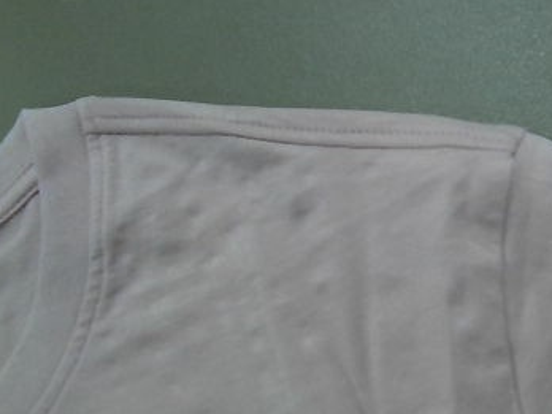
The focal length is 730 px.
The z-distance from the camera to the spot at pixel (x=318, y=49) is 222 mm.
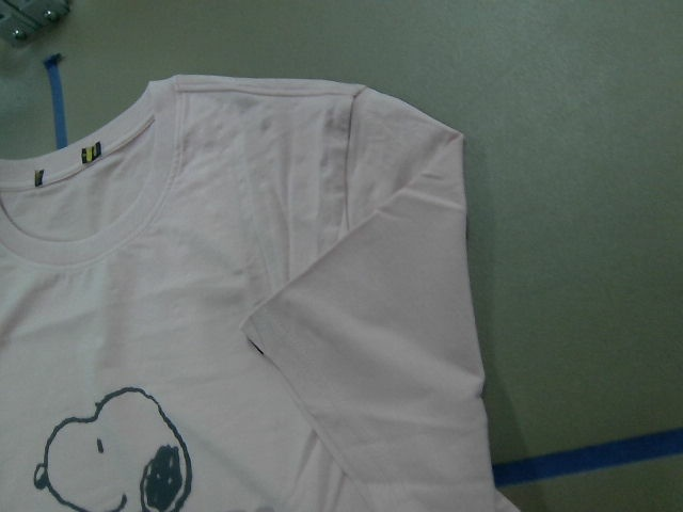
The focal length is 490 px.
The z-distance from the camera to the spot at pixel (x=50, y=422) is 314 mm.
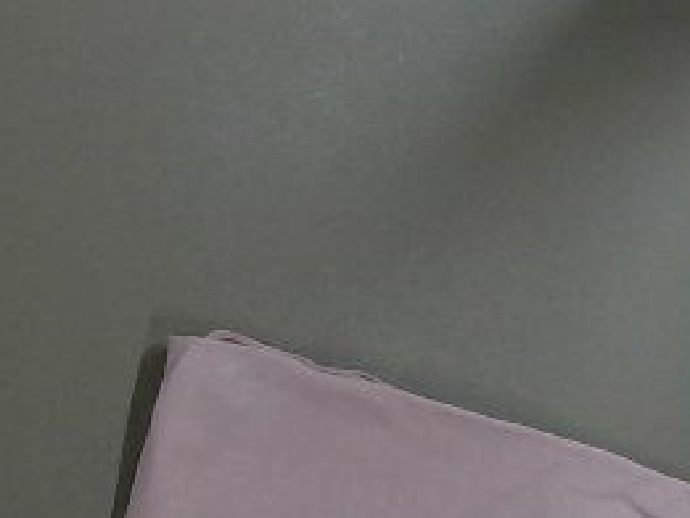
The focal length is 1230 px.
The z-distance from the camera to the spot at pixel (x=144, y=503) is 313 mm.
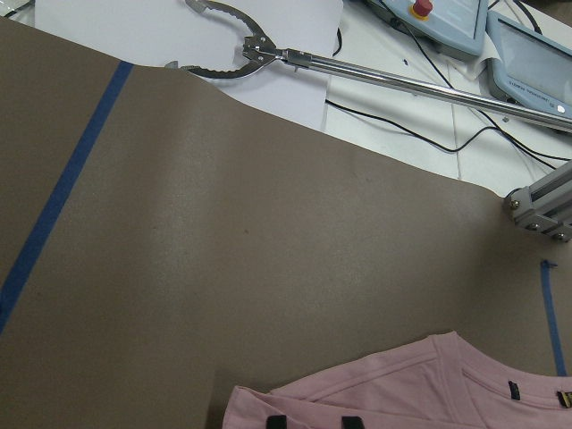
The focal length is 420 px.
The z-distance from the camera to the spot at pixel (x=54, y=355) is 223 mm.
